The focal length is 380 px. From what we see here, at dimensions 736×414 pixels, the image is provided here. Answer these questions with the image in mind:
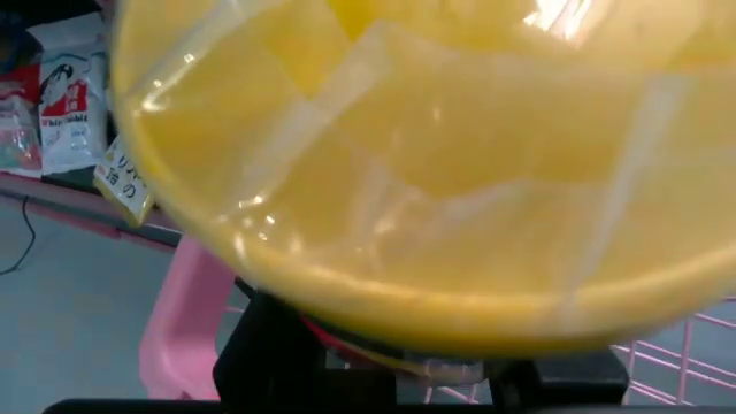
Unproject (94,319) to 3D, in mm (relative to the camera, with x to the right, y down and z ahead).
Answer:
(-776, 321, 1085)

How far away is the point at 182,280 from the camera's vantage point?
0.147 metres

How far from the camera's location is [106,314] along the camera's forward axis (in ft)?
3.527

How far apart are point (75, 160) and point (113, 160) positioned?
9.5 centimetres

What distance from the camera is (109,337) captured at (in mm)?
1057

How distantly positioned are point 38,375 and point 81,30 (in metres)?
1.095

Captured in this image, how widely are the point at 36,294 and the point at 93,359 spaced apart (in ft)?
1.115

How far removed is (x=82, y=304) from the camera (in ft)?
3.647

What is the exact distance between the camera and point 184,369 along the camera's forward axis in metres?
0.141

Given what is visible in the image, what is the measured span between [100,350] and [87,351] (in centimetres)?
4.7

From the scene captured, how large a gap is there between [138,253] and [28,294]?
0.471 metres

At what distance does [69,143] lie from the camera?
0.519 meters

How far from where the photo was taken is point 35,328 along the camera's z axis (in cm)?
116.1

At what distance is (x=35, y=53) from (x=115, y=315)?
0.722m

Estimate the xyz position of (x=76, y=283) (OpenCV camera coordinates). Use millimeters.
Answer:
(-868, 228, 1135)

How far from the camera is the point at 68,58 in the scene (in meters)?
0.534

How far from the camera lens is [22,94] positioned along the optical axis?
55.2cm

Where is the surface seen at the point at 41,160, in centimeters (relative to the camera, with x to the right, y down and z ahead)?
(-47.5, -7.0, 55.4)
